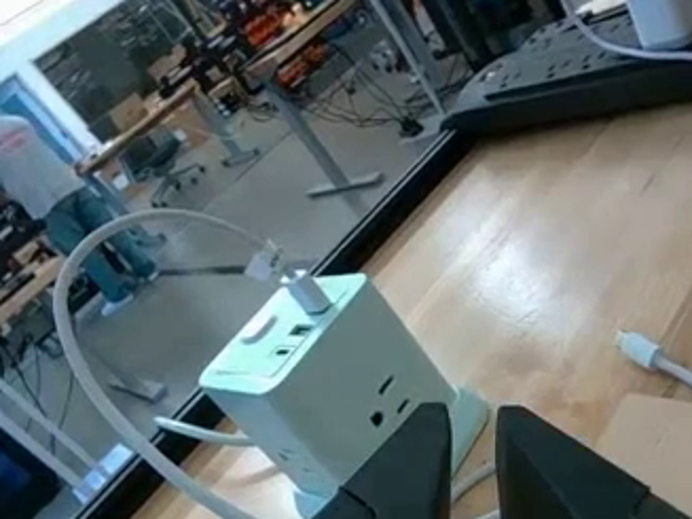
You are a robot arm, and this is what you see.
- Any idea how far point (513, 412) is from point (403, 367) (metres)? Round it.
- 0.2 m.
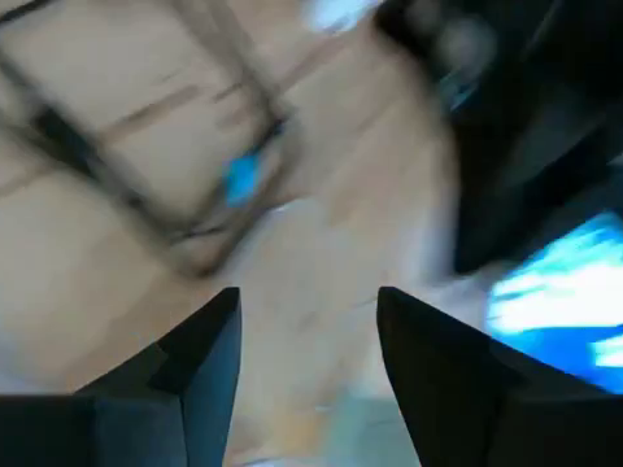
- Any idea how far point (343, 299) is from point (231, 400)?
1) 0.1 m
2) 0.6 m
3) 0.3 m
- 3)
